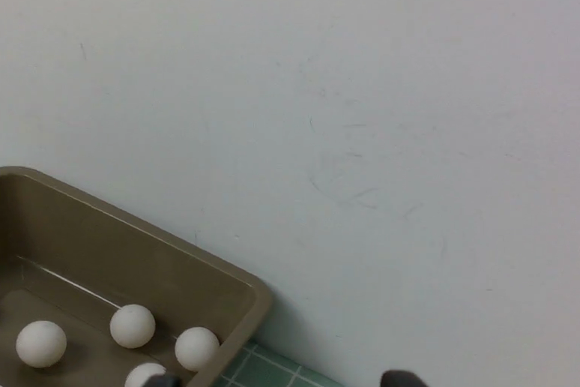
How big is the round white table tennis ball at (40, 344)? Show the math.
Actual size ≈ 4.0 cm
Opposite edges: (16, 344), (66, 344)
Size in pixels = 66 − 16 = 50 px
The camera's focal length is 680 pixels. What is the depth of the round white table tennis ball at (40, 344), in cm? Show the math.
Distance = focal length × actual size / size in pixels = 680 × 4.0 / 50 = 54.4 cm
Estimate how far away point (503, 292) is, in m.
0.522
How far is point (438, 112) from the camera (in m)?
0.469
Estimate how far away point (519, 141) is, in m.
0.457
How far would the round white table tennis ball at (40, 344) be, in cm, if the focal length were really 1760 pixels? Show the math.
Distance = focal length × actual size / size in pixels = 1760 × 4.0 / 50 = 140.8 cm
